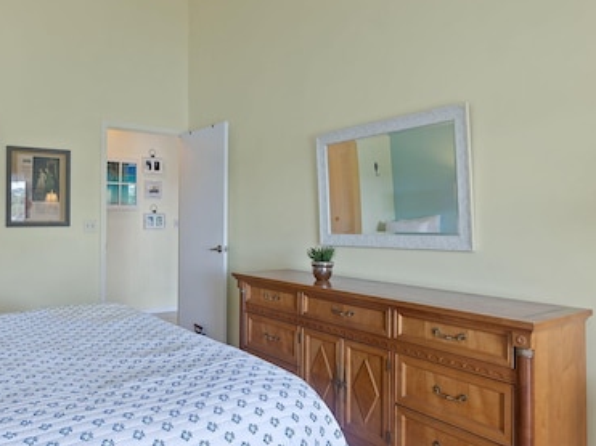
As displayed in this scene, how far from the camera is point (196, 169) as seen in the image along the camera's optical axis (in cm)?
450

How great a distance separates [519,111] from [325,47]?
1.41m

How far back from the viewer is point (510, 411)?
2.14 meters

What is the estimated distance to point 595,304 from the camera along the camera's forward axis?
242 cm

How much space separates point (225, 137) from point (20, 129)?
1646mm

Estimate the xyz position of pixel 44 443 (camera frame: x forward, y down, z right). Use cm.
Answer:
(111, 51, -59)

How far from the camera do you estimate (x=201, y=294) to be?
176 inches

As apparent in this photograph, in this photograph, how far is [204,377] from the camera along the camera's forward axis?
1.59 metres

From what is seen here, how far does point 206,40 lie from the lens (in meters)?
4.47

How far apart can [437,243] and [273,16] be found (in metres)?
2.17

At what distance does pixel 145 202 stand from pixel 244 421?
186 inches

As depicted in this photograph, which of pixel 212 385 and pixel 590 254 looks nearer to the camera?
pixel 212 385

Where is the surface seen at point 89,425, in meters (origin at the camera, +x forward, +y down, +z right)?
(1.21, 0.50, -0.52)

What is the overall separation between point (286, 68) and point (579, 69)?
76.5 inches

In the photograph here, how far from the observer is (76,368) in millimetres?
1648

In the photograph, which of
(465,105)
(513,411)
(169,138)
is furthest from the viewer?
(169,138)

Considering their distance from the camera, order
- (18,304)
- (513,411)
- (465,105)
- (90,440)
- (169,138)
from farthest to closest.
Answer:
(169,138) > (18,304) > (465,105) > (513,411) > (90,440)

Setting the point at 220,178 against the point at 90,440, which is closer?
the point at 90,440

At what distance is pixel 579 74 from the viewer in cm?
242

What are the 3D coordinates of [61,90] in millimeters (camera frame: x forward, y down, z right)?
(3873, -1090, -1945)

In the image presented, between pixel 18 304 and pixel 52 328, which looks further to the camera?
pixel 18 304

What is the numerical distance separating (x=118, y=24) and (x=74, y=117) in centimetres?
94

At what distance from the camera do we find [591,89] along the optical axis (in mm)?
2391
